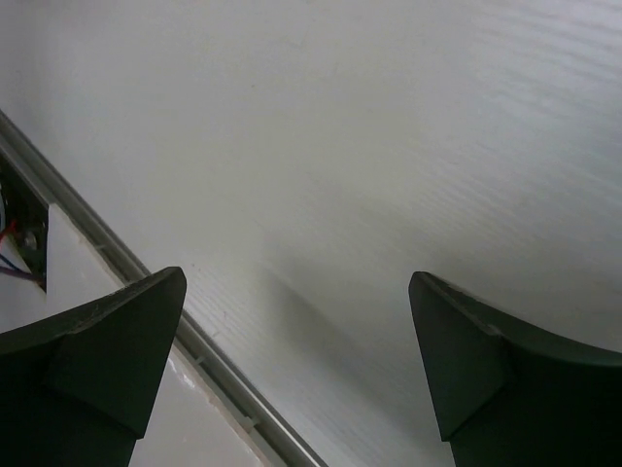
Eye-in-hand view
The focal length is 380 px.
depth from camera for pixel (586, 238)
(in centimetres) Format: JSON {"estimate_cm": 11.5}
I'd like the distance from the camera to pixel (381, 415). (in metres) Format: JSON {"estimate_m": 0.175}
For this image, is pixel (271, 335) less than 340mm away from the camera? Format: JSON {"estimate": true}
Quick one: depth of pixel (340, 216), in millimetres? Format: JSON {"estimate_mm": 169}
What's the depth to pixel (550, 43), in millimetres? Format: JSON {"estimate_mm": 111}
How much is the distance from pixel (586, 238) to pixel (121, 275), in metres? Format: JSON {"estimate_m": 0.306}
